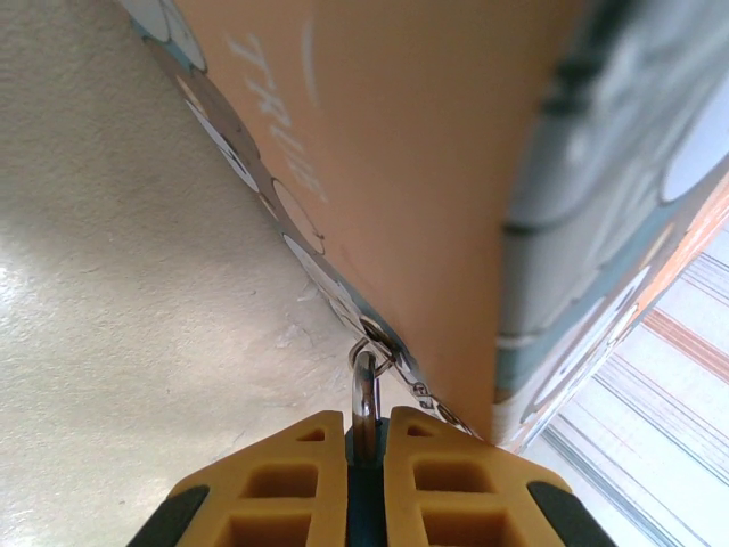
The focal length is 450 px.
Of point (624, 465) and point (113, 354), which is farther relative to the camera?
point (624, 465)

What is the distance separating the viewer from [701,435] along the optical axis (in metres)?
0.59

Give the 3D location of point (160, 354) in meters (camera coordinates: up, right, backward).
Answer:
(-0.023, -0.056, -0.123)

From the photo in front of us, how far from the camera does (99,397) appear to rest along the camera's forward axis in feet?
0.39

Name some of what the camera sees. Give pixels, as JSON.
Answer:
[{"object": "silver shackle", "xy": [366, 388]}, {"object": "thin chain", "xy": [431, 401]}, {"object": "orange box", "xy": [433, 171]}]

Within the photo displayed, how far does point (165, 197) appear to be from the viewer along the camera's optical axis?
0.312ft

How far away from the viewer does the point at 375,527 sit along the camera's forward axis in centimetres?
6.2

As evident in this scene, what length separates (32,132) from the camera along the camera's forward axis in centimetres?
7.2

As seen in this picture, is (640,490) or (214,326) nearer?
(214,326)

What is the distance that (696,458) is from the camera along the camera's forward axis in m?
0.58

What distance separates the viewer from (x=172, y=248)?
0.10 meters

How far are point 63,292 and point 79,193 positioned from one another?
0.078 feet

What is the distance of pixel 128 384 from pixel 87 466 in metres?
0.03

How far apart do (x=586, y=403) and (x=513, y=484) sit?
0.68 metres

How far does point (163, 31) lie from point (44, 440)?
0.355ft

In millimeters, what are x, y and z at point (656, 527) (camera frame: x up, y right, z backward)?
(-330, 386, -576)

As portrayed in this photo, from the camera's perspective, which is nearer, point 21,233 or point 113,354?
point 21,233

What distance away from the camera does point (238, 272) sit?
0.405 feet
